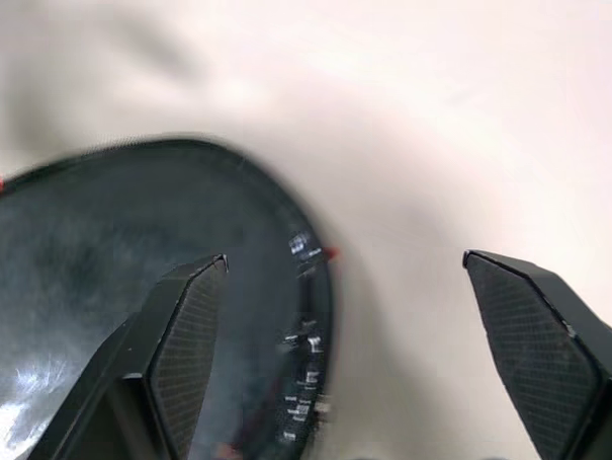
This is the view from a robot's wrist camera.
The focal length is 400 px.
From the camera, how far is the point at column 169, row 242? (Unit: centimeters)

17.3

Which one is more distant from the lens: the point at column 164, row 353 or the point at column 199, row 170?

point at column 199, row 170

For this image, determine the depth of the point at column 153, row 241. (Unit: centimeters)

17.4

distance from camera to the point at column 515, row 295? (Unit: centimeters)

8.1

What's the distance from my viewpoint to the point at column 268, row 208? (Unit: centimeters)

17.5

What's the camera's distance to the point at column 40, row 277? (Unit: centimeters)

16.9

